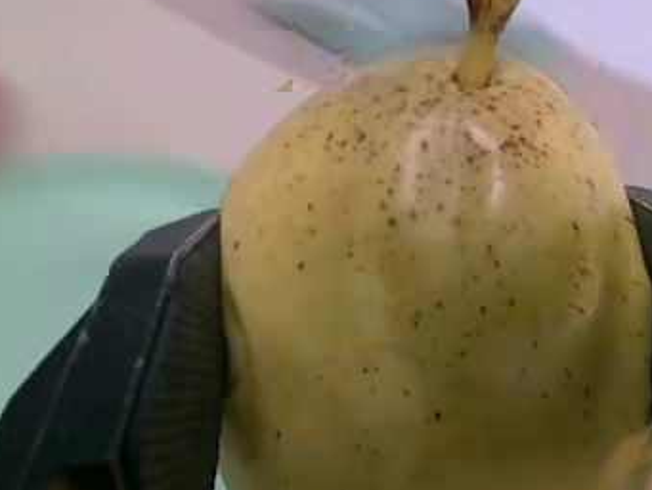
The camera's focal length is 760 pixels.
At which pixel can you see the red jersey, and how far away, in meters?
no red jersey in view
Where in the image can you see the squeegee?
no squeegee in this image
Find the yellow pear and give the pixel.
440,320
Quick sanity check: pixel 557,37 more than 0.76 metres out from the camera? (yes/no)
no
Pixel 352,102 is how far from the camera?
0.085 metres
